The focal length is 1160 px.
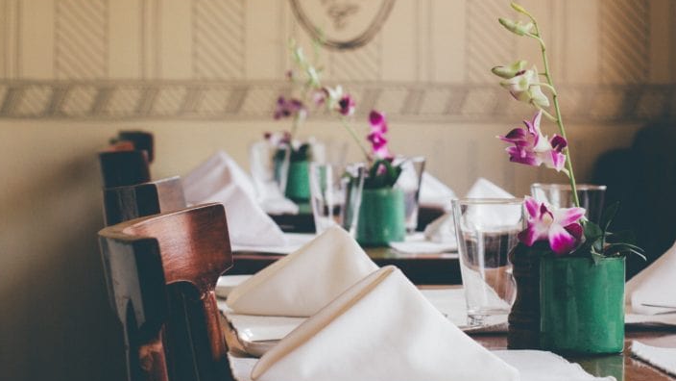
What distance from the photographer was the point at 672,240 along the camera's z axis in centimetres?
359

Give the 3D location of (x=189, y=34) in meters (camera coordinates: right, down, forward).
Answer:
(-0.53, -0.56, 4.19)

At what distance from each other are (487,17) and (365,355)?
338cm

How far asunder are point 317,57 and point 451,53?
1.62 feet

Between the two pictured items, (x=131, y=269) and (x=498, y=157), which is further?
(x=498, y=157)

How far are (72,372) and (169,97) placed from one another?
1079 millimetres

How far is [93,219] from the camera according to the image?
432 centimetres

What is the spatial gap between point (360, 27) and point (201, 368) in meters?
3.24

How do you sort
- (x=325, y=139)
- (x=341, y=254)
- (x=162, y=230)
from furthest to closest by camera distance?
(x=325, y=139) → (x=341, y=254) → (x=162, y=230)

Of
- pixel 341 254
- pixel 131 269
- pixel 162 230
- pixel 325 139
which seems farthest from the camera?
pixel 325 139

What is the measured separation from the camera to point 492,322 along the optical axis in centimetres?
141

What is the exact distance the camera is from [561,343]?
126cm

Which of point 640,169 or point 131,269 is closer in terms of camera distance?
point 131,269

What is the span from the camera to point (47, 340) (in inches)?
170

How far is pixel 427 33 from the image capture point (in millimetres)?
4254

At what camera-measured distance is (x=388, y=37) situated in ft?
13.9

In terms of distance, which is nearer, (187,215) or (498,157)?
(187,215)

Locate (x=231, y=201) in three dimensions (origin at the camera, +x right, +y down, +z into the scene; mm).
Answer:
(-233, 24, 2566)

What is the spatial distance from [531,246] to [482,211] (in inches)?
2.8

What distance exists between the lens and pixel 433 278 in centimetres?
222

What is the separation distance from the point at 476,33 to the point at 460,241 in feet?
9.84

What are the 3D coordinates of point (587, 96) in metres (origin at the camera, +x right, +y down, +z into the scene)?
(0.93, -0.35, 4.32)

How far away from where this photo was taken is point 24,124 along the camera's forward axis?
13.7 ft
